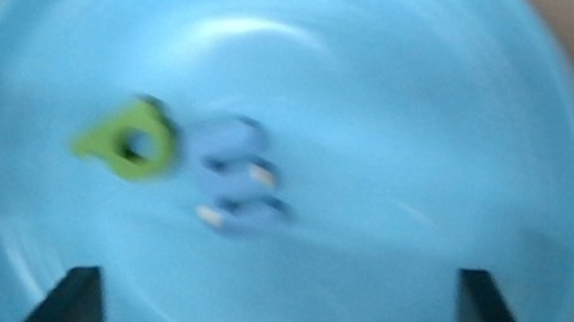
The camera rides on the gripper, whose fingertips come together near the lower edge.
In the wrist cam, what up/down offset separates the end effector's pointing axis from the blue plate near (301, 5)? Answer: 0.079 m up.
